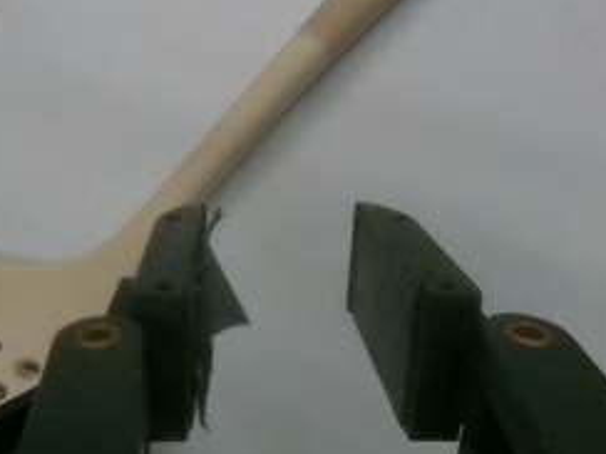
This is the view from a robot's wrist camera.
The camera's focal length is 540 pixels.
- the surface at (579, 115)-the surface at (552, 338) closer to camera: surface at (552, 338)
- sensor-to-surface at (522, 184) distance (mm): 194
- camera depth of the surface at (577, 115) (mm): 206
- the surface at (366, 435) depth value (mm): 159
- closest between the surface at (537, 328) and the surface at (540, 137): surface at (537, 328)
